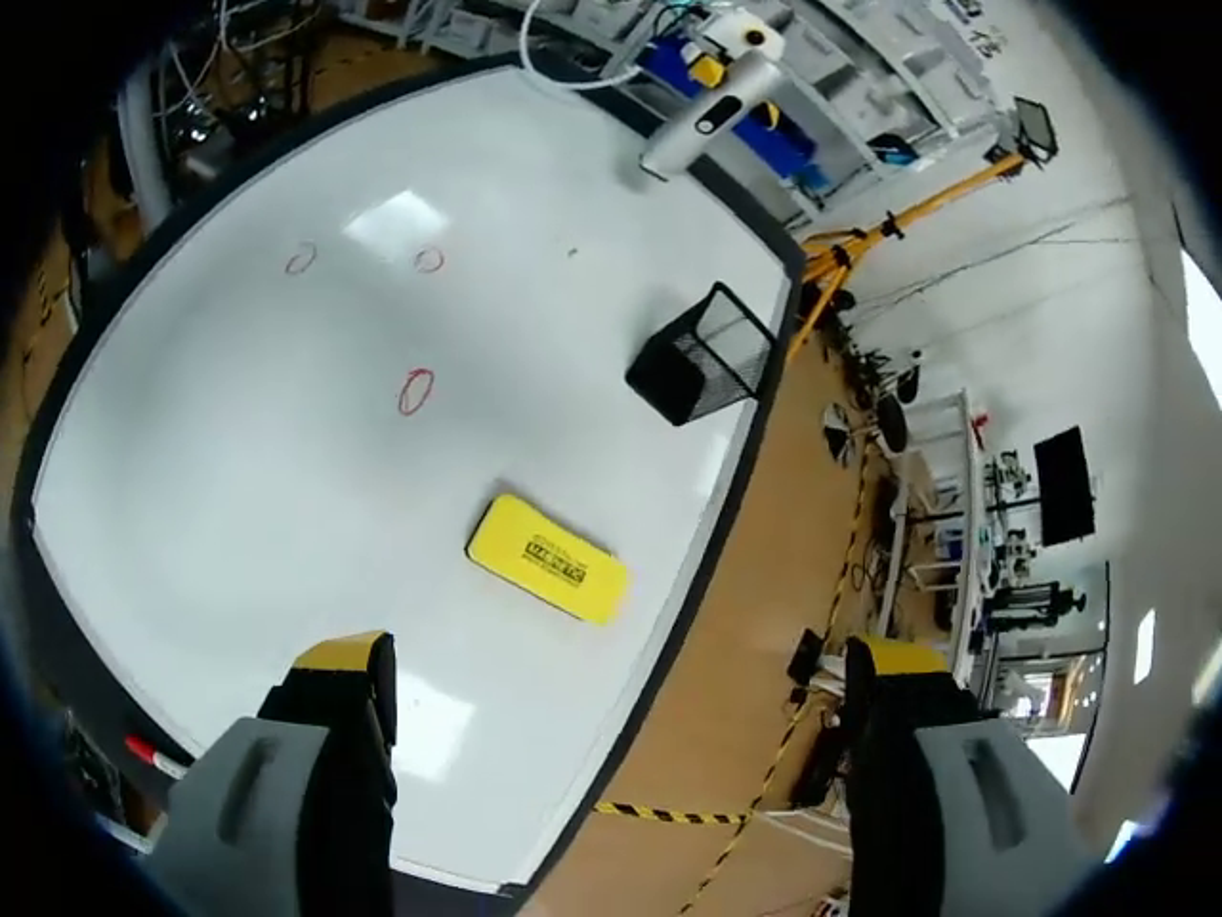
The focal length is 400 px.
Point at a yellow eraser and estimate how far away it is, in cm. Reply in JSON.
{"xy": [516, 543], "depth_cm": 24.8}
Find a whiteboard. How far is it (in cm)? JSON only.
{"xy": [388, 339], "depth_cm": 25.0}
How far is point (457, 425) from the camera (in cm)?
26.8
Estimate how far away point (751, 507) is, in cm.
153.1
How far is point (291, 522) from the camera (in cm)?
19.5
